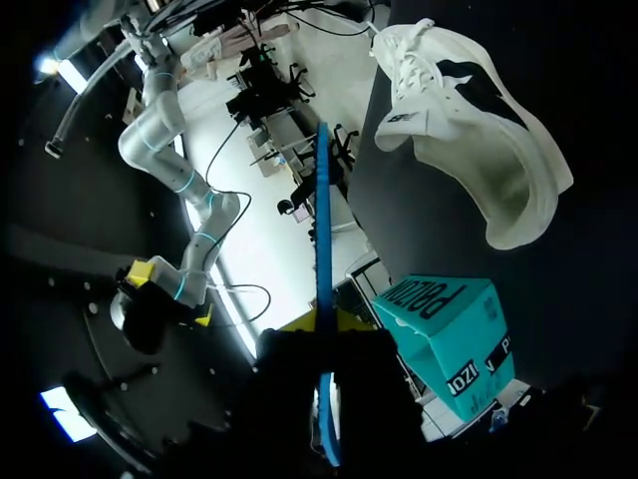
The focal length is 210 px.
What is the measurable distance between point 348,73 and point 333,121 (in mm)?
915

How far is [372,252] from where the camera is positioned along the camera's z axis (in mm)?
3250

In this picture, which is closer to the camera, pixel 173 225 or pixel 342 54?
pixel 342 54

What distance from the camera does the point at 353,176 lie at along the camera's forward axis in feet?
2.311

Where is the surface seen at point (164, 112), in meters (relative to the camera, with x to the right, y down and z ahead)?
(-0.361, -0.281, 0.315)

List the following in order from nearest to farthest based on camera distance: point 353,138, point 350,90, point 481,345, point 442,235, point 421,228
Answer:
point 481,345
point 442,235
point 421,228
point 350,90
point 353,138

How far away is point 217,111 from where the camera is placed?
11.620 ft

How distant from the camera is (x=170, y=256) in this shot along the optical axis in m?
2.846

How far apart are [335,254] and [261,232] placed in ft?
3.900

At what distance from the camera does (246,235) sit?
10.349 ft

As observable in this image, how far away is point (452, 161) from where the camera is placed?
6.00 inches

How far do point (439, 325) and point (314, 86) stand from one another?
284.8 centimetres

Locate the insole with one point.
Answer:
(324, 230)

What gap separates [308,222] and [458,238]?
292.8 centimetres

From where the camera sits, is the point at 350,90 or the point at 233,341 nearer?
the point at 350,90

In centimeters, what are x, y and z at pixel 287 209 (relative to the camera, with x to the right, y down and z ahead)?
(-36.5, -27.0, 215.4)

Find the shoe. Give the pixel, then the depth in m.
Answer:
(469,131), 0.111 m

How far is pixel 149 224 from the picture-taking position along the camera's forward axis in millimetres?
2758

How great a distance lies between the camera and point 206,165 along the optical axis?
3332 millimetres
